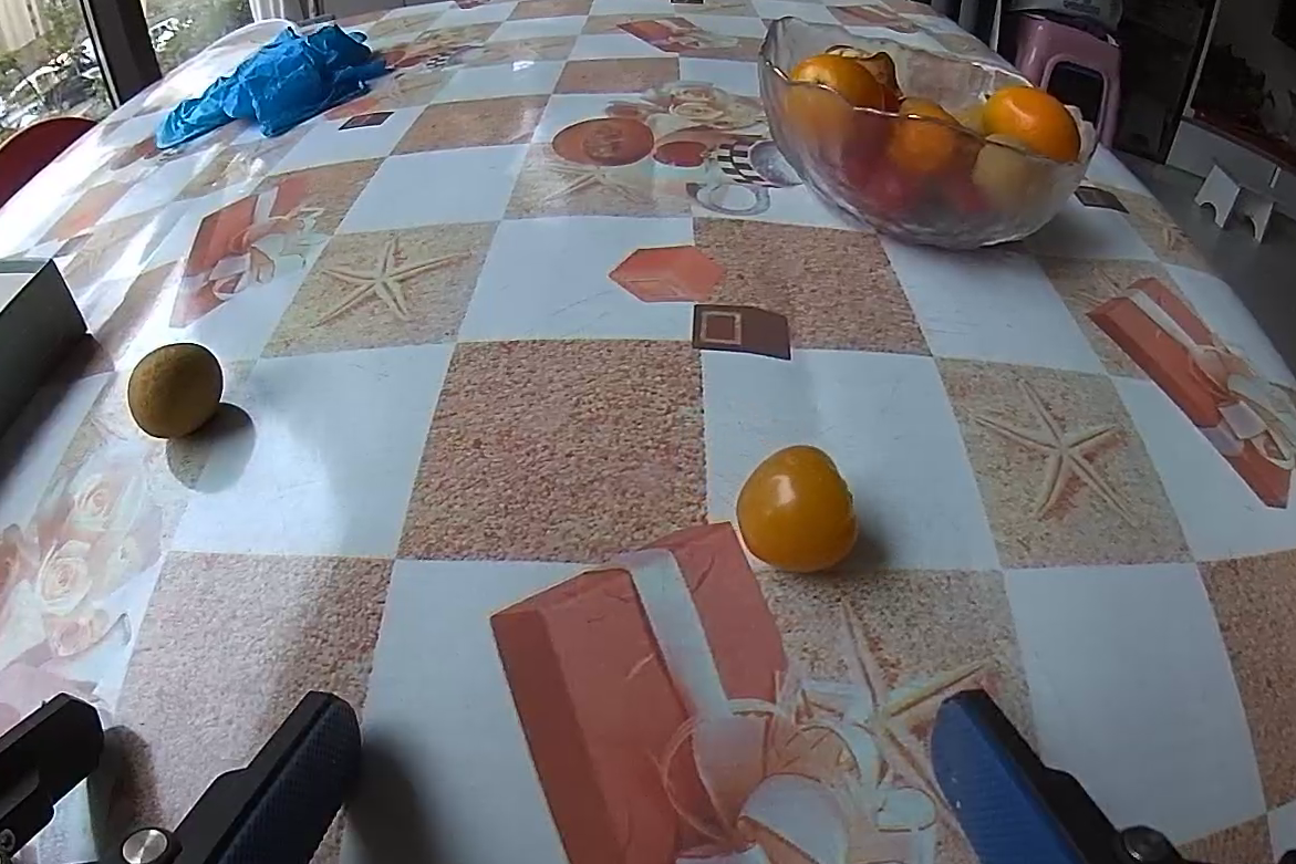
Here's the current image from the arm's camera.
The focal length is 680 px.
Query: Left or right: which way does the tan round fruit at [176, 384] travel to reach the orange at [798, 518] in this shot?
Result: right
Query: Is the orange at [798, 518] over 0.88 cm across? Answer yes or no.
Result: Yes
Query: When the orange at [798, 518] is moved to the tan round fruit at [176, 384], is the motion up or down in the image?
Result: up
